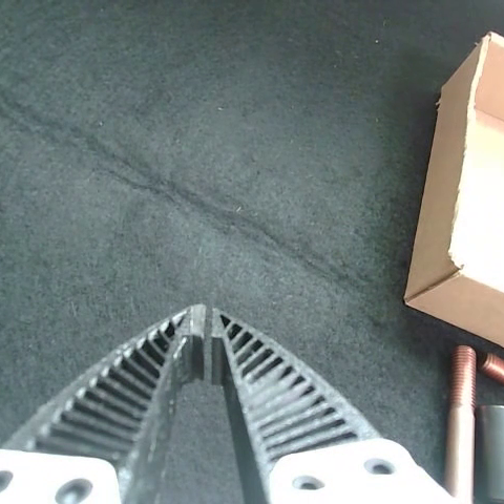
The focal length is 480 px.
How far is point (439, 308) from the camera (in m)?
0.230
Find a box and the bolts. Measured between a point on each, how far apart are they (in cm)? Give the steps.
Box: at (459, 210), depth: about 22.2 cm
Bolts: at (461, 421), depth: about 20.8 cm
Difference across the image: about 9.3 cm
Depth difference = 22.2 - 20.8 = 1.4 cm
Distance = sqrt(difference across the image^2 + depth difference^2) = sqrt(9.3^2 + 1.4^2) = 9.4 cm
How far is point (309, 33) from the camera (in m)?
0.322
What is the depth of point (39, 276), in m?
0.206
